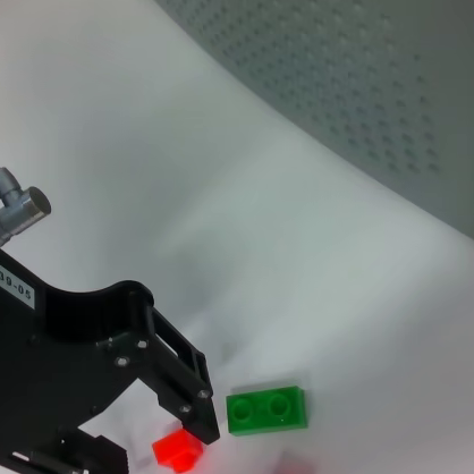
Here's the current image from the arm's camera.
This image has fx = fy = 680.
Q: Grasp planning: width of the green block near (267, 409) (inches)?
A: About 0.6 inches.
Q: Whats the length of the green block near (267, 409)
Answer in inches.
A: 1.3 inches.
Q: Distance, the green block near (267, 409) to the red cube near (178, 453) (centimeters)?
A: Approximately 4.0 centimeters.
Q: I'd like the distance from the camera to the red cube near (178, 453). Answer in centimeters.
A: 28.2 centimeters.
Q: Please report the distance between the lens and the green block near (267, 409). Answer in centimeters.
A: Roughly 28.0 centimeters from the viewpoint.
